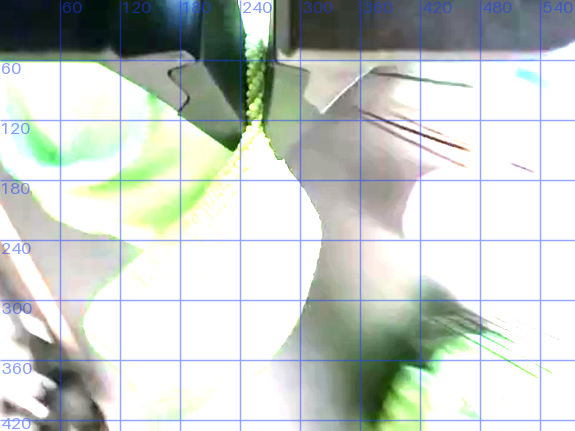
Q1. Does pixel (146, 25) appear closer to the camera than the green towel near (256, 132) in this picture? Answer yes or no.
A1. Yes

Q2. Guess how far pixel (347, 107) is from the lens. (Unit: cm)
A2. 27.2 cm

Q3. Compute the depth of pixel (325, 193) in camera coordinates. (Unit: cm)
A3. 28.8 cm

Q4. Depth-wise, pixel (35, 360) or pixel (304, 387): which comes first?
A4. Pixel (35, 360)

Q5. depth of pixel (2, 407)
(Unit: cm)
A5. 21.3 cm

